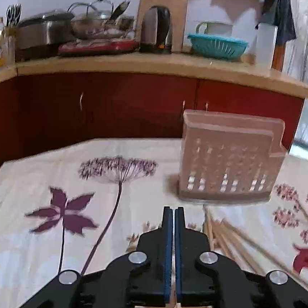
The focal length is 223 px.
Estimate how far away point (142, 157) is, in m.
0.509
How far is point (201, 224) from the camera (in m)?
0.341
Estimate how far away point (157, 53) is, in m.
0.869
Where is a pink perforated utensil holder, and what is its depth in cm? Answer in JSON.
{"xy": [230, 163], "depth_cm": 34.2}
